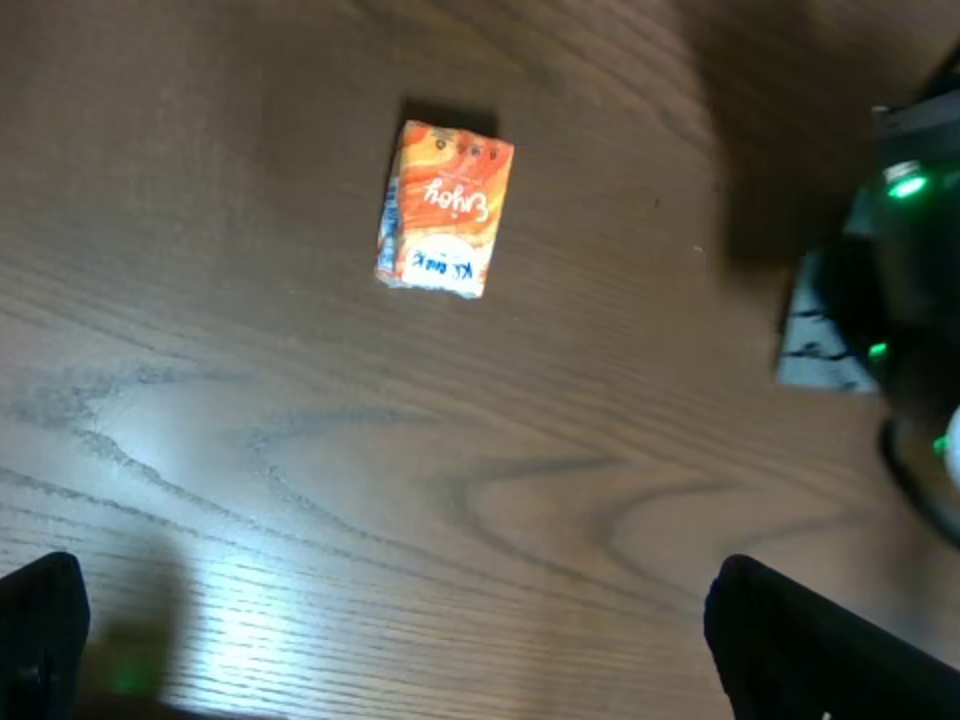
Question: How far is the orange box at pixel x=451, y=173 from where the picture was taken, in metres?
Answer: 0.297 m.

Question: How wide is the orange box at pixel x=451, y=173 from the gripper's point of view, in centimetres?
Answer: Just about 5.3 cm.

